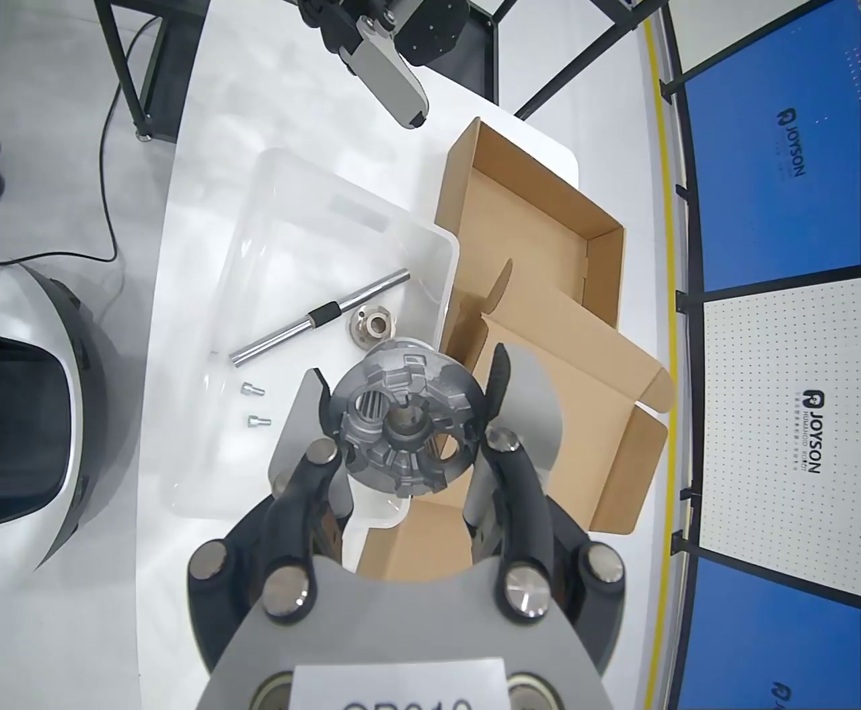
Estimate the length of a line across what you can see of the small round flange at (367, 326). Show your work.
Real size: about 5.4 cm
Edges: (350, 336), (390, 314)
Size in the image = sqrt((390 - 350)^2 + (336 - 314)^2) = 46 px
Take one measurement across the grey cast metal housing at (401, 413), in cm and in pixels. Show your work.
Real size: about 5.3 cm
Edges: (356, 364), (459, 475)
Size in the image = sqrt((459 - 356)^2 + (475 - 364)^2) = 151 px
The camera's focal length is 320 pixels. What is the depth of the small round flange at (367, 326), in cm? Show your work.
Distance = focal length * real size / size in the image = 320 * 5.4 / 46 = 37.6 cm
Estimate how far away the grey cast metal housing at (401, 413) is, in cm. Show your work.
Distance = focal length * real size / size in the image = 320 * 5.3 / 151 = 11.2 cm
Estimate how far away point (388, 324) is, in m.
0.381
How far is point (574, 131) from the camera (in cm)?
164.6
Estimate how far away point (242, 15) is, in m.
0.368
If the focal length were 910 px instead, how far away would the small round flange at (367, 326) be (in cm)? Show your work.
Distance = focal length * real size / size in the image = 910 * 5.4 / 46 = 106.8 cm
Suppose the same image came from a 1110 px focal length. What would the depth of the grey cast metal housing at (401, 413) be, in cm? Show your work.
Distance = focal length * real size / size in the image = 1110 * 5.3 / 151 = 39.0 cm
